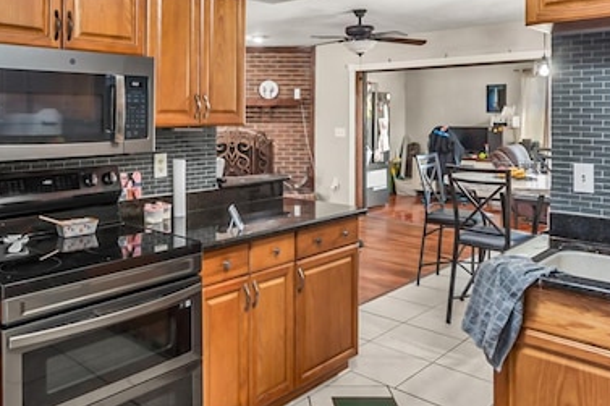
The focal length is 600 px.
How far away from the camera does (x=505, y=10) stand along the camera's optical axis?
21.3ft

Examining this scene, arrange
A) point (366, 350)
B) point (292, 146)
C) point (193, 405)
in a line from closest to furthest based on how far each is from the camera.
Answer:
point (193, 405) < point (366, 350) < point (292, 146)

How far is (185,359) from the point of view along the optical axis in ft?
7.24

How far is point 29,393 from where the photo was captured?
1701mm

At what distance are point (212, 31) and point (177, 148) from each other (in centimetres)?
60

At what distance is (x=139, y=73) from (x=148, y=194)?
2.23 feet

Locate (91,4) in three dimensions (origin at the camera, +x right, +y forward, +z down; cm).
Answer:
(-84, 235, -78)

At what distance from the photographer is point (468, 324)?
7.01 ft

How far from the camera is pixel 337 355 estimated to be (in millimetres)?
3205

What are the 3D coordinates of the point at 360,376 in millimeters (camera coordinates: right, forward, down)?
(304, 3370, 972)

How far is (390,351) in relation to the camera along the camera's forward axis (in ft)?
12.3

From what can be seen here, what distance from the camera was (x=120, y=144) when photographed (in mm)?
2387

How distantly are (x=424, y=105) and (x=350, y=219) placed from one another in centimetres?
956

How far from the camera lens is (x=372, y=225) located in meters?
8.23

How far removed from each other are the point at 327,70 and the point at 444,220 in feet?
15.1

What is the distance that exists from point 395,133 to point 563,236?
9856 millimetres

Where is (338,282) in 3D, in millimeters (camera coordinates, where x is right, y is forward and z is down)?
(171, 3155, 416)

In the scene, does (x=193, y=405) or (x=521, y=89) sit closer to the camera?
(x=193, y=405)

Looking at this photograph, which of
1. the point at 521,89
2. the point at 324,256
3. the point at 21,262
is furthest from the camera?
the point at 521,89

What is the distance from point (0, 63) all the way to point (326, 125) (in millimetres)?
6940

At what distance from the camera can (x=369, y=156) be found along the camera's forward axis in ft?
32.8

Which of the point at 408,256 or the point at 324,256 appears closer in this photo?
the point at 324,256

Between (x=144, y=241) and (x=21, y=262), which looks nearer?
(x=21, y=262)
